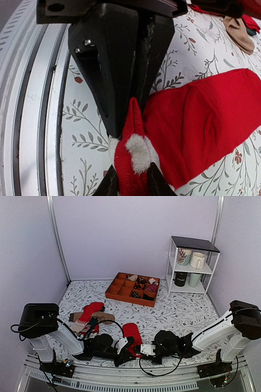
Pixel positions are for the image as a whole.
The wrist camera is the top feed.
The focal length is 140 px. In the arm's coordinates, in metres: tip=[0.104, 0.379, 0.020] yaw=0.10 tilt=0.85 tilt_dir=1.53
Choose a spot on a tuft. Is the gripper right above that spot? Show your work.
Tuft: pixel (138, 153)
Where the gripper would land: (133, 168)
Offset right in the image ≈ -0.001 m
Offset up in the image ≈ 0.012 m
Image right, in the arm's axes = (cos(yaw), sin(yaw)) = (cos(0.10), sin(0.10)) = (0.995, 0.100)
Image up, in the arm's axes = (-sin(yaw), cos(yaw)) = (-0.100, 0.995)
Move = offset right * image right + offset up * image up = -0.001 * (0.995, 0.100) + 0.012 * (-0.100, 0.995) = (-0.002, 0.012) m
Target = tip + move = (0.104, 0.379) + (-0.002, 0.012) = (0.102, 0.391) m
Length of the move = sqrt((-0.002)^2 + 0.012^2) = 0.012 m
Lined up (within 0.02 m)? 0.012 < 0.02, so yes
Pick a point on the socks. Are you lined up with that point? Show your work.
Socks: pixel (204, 122)
Where the gripper would land: (133, 168)
Offset right in the image ≈ 0.069 m
Offset up in the image ≈ 0.034 m
Image right, in the arm's axes = (cos(yaw), sin(yaw)) = (cos(0.10), sin(0.10)) = (0.995, 0.100)
Image up, in the arm's axes = (-sin(yaw), cos(yaw)) = (-0.100, 0.995)
Move = offset right * image right + offset up * image up = 0.069 * (0.995, 0.100) + 0.034 * (-0.100, 0.995) = (0.065, 0.041) m
Target = tip + move = (0.104, 0.379) + (0.065, 0.041) = (0.169, 0.420) m
Length of the move = sqrt(0.065^2 + 0.041^2) = 0.077 m
Lined up (within 0.02 m)? 0.077 >= 0.02, so no
